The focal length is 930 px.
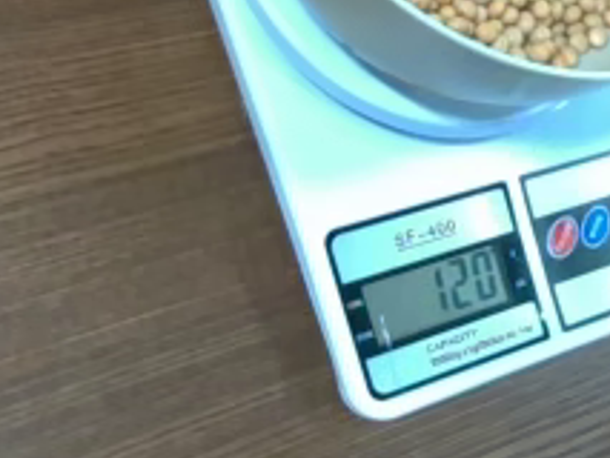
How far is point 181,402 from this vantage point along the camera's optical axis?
11.30 inches

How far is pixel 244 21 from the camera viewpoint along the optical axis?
29.8 cm

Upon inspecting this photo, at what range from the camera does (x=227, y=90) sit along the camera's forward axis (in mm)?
316

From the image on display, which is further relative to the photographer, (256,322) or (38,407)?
(256,322)

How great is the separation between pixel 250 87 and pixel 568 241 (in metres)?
0.117

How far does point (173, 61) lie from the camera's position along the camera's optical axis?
1.032 feet

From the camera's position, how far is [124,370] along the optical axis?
0.286 metres

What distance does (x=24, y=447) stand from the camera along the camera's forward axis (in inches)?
10.79

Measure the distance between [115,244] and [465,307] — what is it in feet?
0.365

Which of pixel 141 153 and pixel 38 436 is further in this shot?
pixel 141 153

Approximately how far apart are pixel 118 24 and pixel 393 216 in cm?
10.8

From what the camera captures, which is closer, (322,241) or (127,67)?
(322,241)

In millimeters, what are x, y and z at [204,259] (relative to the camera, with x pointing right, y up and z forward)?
(-31, -10, 300)

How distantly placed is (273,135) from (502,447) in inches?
5.05

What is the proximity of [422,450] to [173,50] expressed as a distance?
15.4 cm

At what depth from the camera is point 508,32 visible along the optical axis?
0.945 ft

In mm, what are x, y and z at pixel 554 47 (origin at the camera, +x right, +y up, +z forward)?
(79, 57, 290)

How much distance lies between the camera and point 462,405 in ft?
1.007

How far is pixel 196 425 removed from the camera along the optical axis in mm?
286

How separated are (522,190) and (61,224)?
0.147 meters

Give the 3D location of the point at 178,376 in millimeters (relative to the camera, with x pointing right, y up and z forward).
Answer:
(-38, -45, 289)
